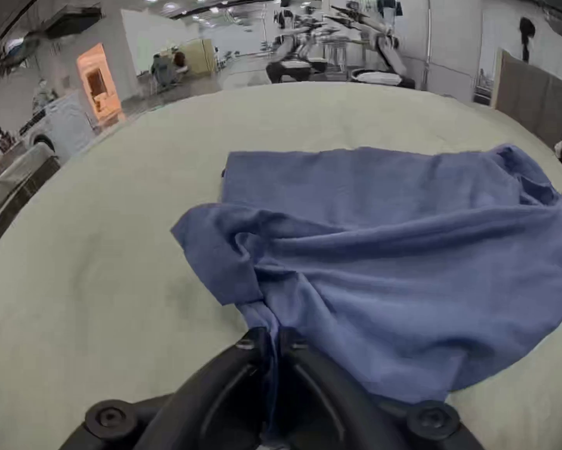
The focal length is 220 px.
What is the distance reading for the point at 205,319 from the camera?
0.469 feet

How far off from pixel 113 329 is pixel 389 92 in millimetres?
952

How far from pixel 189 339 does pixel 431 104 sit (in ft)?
2.898

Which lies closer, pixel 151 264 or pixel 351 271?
pixel 351 271

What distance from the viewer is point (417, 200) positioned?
0.668 ft

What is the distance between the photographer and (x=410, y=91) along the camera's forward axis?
29.00 inches

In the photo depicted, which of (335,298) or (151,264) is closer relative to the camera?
(335,298)

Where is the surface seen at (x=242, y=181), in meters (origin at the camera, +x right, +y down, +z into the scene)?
(-0.043, -0.049, 0.243)

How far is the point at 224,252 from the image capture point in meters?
0.139

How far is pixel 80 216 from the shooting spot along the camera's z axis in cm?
25.9

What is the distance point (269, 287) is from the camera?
0.141 metres

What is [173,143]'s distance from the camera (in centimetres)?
40.8

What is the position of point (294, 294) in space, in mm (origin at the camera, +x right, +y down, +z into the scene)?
(9, 44, 135)

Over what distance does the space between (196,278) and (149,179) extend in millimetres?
226

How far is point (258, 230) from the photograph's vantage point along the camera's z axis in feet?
0.524

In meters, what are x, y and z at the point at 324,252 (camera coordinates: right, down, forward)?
(0.030, 0.019, 0.152)

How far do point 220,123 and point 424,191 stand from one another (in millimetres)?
432

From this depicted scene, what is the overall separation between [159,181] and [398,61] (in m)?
2.746

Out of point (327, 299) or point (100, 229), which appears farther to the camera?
point (100, 229)

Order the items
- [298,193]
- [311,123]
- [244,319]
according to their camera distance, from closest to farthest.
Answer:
1. [244,319]
2. [298,193]
3. [311,123]

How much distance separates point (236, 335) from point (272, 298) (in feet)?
0.119

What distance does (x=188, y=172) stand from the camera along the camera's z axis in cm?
30.1

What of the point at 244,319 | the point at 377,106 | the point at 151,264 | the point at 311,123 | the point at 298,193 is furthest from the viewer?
the point at 377,106
